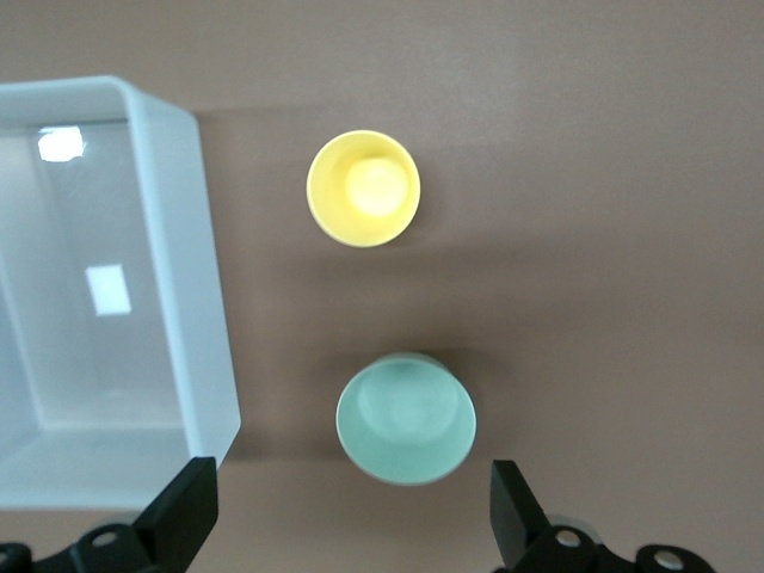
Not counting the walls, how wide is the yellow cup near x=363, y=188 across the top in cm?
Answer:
7 cm
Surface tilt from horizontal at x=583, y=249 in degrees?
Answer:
0 degrees
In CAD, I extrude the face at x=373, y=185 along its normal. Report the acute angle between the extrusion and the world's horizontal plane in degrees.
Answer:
89 degrees
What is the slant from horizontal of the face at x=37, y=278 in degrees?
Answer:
0 degrees
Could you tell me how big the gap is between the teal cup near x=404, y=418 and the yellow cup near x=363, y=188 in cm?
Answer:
11 cm
